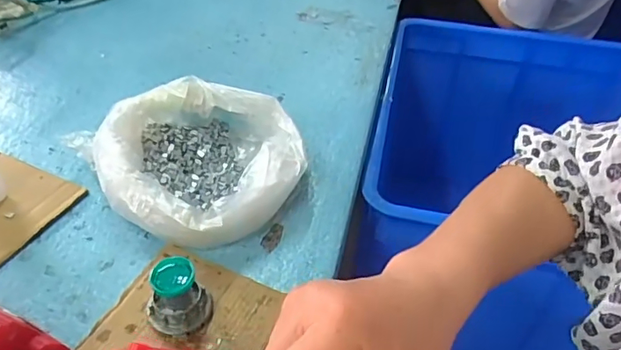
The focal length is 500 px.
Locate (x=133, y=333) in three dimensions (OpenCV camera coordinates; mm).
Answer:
(-131, 118, 373)

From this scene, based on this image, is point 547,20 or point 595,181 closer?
point 595,181

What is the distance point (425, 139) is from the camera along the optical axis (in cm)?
101.5

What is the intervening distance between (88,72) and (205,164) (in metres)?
0.260

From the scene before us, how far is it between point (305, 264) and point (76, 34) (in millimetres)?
526

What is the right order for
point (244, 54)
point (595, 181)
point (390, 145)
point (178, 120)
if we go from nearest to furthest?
point (595, 181), point (178, 120), point (244, 54), point (390, 145)

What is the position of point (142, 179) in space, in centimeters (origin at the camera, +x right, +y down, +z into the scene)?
(-14.5, 0.4, 43.2)

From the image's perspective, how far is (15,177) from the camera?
49.3 centimetres

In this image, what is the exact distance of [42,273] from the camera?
0.417m

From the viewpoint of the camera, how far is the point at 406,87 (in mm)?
936

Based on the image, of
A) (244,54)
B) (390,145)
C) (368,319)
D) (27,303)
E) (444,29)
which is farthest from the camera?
(390,145)

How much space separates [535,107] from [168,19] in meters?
0.680

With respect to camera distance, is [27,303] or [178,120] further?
[178,120]

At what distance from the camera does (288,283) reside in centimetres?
42.2

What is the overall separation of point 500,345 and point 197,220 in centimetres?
40.9

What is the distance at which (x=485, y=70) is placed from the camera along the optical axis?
0.902 metres

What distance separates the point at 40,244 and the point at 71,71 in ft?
0.978

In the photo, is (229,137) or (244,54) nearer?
(229,137)

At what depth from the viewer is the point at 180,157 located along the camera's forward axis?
0.510 metres

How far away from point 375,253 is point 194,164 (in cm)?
23.8

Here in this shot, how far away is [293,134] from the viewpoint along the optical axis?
508mm

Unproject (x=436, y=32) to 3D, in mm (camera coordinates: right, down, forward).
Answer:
(218, -246, 869)

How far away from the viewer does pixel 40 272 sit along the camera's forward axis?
417mm
